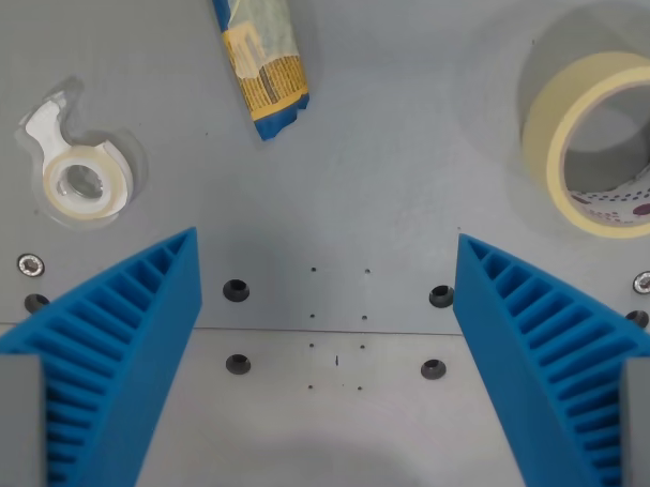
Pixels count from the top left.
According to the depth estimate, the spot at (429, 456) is fifty centimetres from the camera.
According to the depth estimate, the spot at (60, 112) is thirty-nine centimetres from the camera.
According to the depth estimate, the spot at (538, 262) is forty-three centimetres from the camera.
